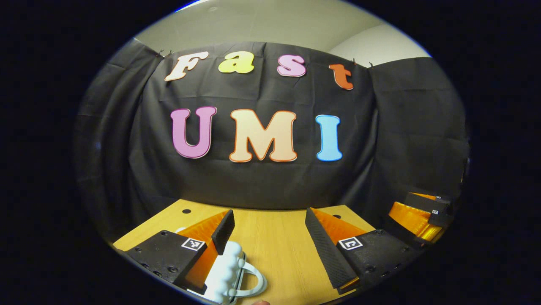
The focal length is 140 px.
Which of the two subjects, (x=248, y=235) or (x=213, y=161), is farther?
(x=213, y=161)

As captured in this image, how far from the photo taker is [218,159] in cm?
65.6

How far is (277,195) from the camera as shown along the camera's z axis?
28.21 inches

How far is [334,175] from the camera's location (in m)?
0.717

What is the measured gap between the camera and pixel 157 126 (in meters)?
0.611

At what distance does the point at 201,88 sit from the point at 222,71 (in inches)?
7.06

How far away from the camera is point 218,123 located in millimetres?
648

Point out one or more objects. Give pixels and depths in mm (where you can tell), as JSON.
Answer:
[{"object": "looped handle", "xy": [261, 277]}, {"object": "light wooden bench", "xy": [274, 245], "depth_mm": 416}]

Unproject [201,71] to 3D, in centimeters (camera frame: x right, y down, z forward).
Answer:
(-45.0, -62.1, 64.0)

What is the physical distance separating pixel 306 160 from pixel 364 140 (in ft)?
1.510

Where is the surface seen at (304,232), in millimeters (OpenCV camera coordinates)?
(155, 392, 496)

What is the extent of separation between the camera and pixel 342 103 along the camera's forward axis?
0.701m

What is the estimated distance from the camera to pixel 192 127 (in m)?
0.643

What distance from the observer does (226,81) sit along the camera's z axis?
652mm

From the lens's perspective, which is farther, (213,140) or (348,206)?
(348,206)

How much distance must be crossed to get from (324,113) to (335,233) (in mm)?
744

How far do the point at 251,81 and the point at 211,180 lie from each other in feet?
2.182
